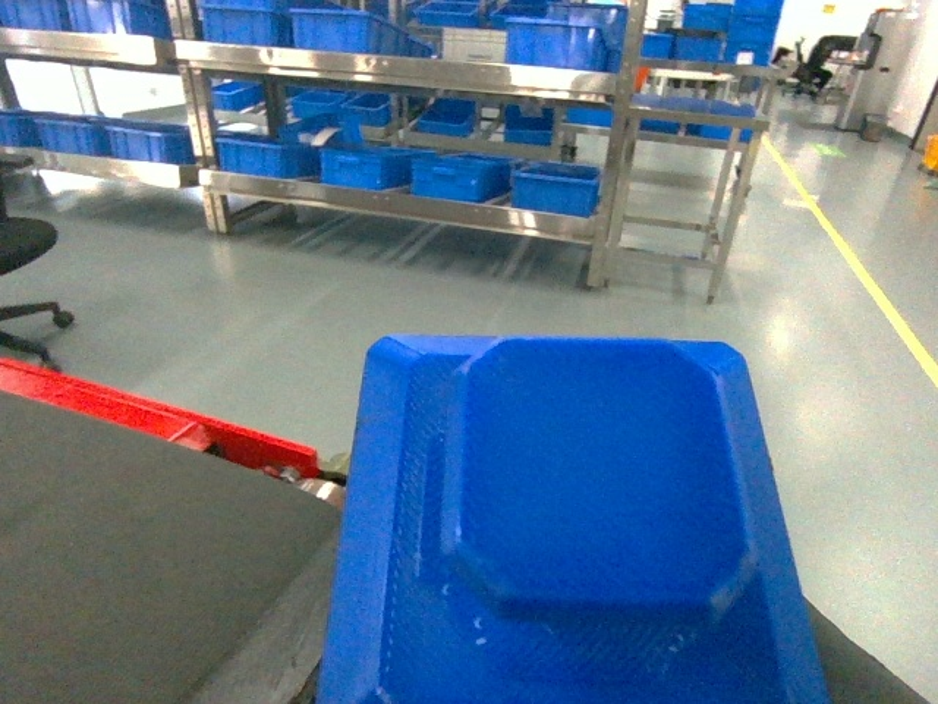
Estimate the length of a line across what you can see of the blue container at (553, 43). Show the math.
Actual size ≈ 36.5 cm
Edges: (507, 39), (605, 48)
Size in pixels = sqrt((605 - 507)^2 + (48 - 39)^2) = 98 px
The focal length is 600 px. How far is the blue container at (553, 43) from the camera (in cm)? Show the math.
Depth = focal length * actual size / size in pixels = 600 * 36.5 / 98 = 223.5 cm
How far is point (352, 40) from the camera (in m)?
2.318
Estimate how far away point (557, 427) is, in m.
0.064
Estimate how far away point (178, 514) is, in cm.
40.4
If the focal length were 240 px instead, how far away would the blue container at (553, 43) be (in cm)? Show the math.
Depth = focal length * actual size / size in pixels = 240 * 36.5 / 98 = 89.4 cm
